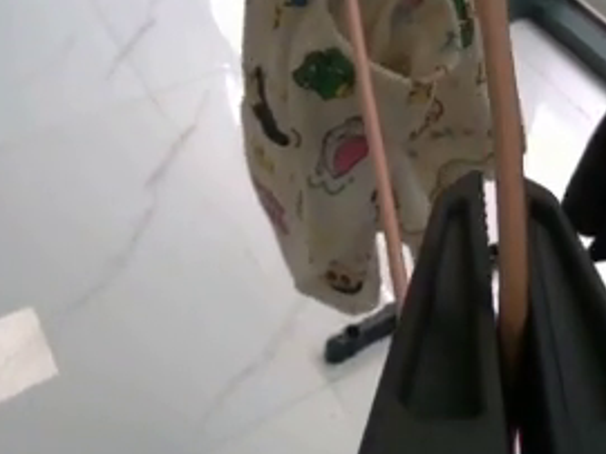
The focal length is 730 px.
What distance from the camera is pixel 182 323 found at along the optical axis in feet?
4.296

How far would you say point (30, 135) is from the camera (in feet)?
5.174

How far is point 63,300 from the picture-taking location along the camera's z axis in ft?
4.392

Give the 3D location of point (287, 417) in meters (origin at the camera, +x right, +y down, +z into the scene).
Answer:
(-0.020, 0.306, 1.193)

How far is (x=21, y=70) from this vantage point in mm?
1695

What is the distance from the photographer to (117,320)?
1316 millimetres

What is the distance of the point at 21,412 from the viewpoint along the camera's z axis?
1.210 meters

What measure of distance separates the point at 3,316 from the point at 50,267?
0.114m

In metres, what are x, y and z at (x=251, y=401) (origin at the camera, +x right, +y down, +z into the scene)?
(-0.077, 0.284, 1.214)

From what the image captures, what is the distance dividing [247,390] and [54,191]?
1.883ft

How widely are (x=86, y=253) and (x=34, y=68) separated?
0.533 metres

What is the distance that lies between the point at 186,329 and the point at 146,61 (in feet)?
2.343

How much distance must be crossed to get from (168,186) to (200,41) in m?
0.449

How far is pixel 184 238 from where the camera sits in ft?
4.662

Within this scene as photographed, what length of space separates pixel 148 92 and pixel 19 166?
309 mm

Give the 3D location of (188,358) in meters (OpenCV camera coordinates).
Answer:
(-0.183, 0.221, 1.267)

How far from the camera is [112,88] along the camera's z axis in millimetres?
1666

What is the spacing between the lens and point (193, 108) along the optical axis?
64.03 inches
